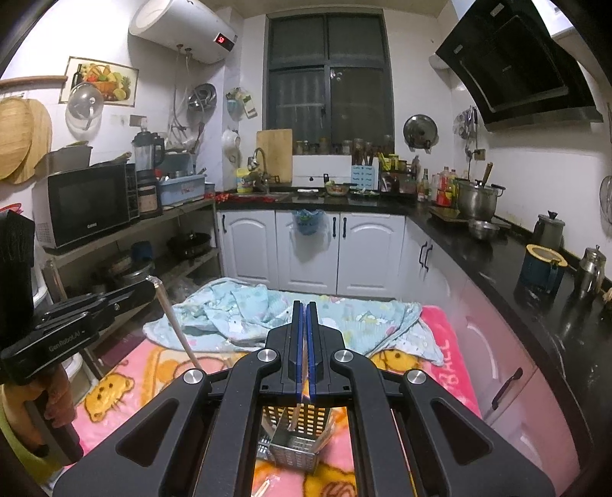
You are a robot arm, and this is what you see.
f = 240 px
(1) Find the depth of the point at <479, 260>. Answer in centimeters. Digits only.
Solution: 54.0
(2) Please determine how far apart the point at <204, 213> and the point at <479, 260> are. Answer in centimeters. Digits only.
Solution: 158.5
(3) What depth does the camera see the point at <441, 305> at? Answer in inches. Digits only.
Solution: 29.2
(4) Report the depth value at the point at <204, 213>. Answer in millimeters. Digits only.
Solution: 1532
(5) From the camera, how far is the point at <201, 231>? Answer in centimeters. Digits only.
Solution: 158.9
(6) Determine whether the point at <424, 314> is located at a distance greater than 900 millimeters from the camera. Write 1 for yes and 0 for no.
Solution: 0
